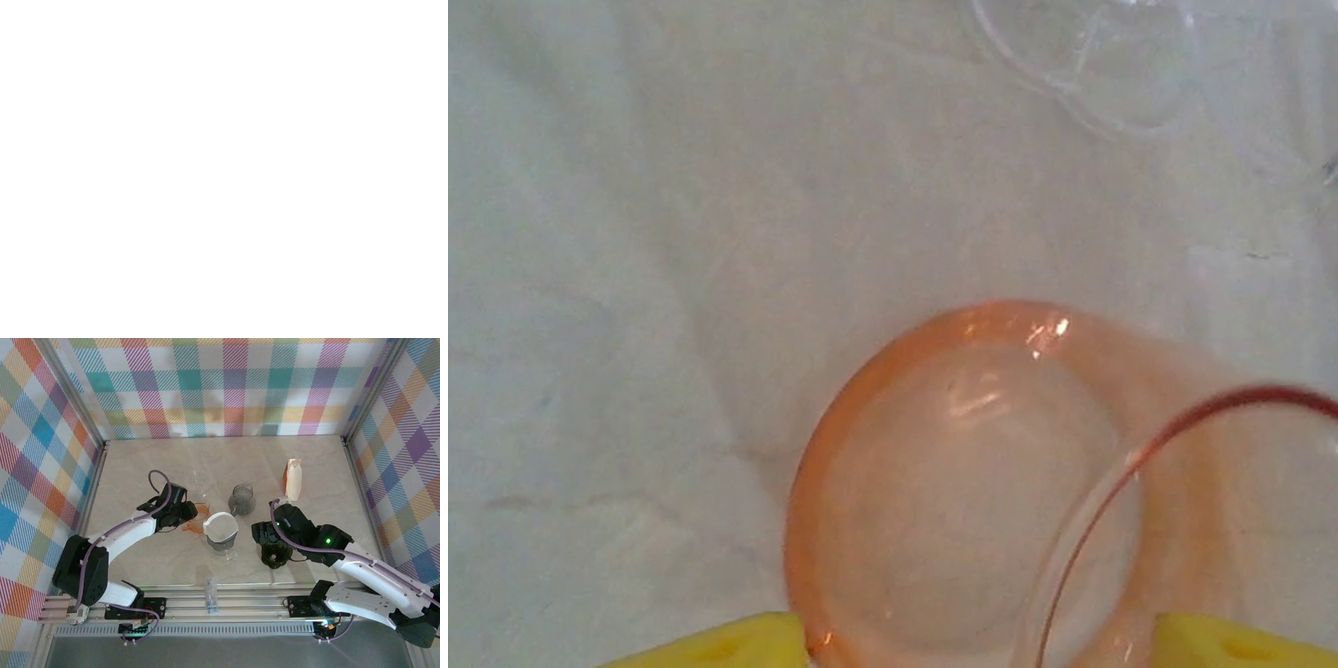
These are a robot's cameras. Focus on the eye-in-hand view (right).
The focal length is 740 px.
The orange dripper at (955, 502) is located 8.5 cm from the end effector's fingertips.
